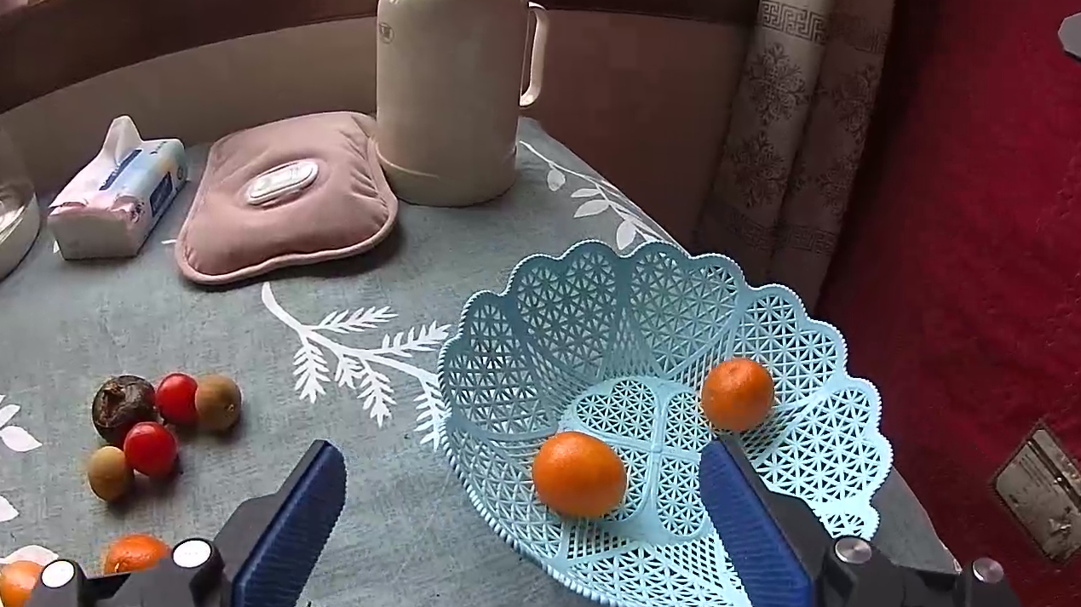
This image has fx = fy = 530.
### In terms of width, is the tangerine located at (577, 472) smaller than 2 centimetres? (yes/no)
No

### The brown fruit located at (217, 392) stays where it is. Does the blue basket located at (600, 342) need to be moved left or right to reach it?
Left

### In the camera view, which way is the brown fruit located at (217, 392) from the tangerine: left or right?
Left

### Which horizontal direction in the frame leads the dark wrinkled fruit located at (123, 400) to the tangerine?
Right

